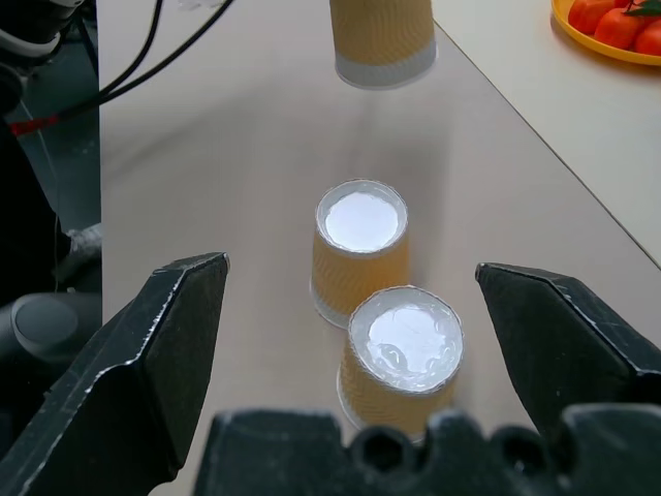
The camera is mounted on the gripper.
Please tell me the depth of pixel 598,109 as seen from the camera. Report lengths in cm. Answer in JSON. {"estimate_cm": 39}
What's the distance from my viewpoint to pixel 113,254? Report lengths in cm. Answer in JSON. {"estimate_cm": 32}
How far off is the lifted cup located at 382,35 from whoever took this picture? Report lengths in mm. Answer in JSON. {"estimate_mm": 271}
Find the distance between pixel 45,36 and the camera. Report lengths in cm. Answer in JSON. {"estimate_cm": 32}
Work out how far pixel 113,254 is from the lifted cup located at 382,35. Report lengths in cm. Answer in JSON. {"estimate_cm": 26}
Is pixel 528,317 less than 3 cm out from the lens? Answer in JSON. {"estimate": false}
